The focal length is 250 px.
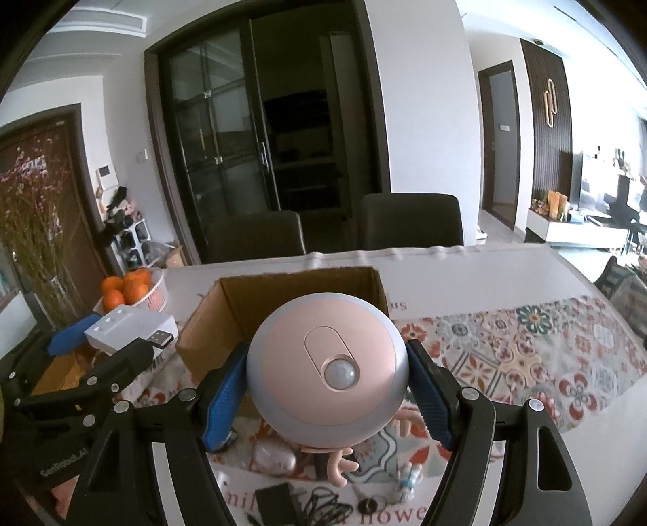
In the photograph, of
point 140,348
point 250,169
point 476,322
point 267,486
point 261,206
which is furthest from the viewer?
point 261,206

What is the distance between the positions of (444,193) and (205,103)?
167.3cm

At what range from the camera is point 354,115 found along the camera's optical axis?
52.41 inches

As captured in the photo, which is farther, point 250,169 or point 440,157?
point 250,169

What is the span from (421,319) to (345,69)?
5.161 feet

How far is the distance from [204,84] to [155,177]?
758 millimetres

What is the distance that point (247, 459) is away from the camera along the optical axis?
0.811 feet

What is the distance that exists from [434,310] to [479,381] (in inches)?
6.95

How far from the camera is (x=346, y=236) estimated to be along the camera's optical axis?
181.1cm

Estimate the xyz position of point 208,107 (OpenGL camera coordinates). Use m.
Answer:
(-0.793, 1.145, -1.238)

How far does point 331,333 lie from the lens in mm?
92

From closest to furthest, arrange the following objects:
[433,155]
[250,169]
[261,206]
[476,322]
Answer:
[476,322], [433,155], [250,169], [261,206]

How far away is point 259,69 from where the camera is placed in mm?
1157

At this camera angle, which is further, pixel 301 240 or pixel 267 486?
pixel 301 240

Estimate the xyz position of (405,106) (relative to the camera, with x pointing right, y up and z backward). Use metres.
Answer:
(0.430, 0.949, -1.085)

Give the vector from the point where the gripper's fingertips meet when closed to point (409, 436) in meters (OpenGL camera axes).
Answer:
(0.101, -0.161, -0.125)

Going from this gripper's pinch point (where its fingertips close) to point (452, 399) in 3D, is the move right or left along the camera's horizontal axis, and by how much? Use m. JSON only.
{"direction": "right", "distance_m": 0.040}

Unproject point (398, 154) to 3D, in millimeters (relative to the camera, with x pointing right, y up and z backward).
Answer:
(402, 699, -1246)

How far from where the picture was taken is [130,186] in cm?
143.5

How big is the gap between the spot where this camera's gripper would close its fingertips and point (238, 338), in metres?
0.301

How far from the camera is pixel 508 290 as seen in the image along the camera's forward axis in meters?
0.452

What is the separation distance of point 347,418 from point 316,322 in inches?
1.50

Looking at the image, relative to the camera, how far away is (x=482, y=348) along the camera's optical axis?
1.133 ft

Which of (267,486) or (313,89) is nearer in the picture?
(267,486)

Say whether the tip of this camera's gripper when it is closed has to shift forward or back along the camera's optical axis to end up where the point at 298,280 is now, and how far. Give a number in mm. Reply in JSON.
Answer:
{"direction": "forward", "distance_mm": 206}

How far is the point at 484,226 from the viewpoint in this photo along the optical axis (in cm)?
255.2

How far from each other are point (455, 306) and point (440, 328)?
0.252ft
